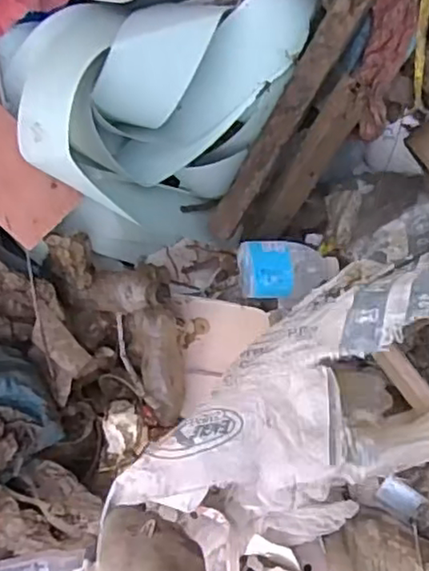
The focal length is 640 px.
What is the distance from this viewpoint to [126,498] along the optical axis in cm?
54.9

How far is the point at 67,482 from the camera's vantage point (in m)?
0.866

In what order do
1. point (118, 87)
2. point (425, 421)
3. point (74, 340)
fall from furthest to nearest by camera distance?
1. point (74, 340)
2. point (118, 87)
3. point (425, 421)

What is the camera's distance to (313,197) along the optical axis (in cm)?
92.6

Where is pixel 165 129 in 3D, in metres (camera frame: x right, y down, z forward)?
(-0.061, -0.196, 0.813)

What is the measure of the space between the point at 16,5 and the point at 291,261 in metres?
0.469

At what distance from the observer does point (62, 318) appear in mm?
874

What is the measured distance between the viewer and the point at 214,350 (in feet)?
2.926

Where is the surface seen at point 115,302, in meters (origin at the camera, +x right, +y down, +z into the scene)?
(-0.130, 0.023, 0.864)

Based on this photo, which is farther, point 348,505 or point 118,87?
point 348,505

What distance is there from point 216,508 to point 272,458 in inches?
20.20

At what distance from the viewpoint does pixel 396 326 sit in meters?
0.538

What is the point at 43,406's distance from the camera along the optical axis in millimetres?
849

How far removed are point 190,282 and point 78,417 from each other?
0.822 ft

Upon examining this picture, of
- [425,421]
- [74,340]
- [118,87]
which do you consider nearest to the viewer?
[425,421]

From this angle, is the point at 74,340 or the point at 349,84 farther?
the point at 74,340

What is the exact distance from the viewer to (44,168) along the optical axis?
29.55 inches

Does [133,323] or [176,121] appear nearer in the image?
[176,121]

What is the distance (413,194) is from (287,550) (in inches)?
22.24

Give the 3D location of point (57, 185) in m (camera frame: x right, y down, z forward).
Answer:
(-0.192, -0.123, 0.806)

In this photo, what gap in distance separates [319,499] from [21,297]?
0.503m

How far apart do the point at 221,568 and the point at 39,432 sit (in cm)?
33.5

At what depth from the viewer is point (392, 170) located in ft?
3.084
